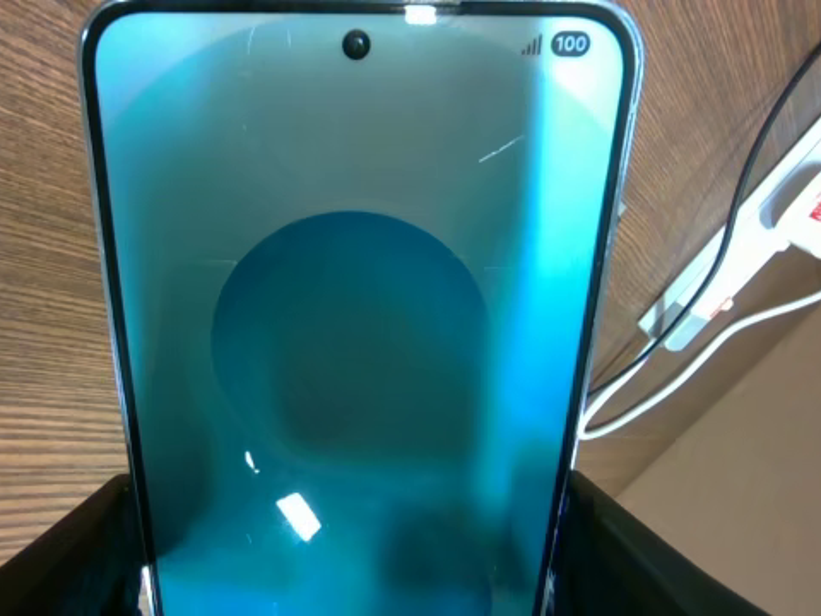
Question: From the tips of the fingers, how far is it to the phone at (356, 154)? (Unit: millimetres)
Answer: 58 millimetres

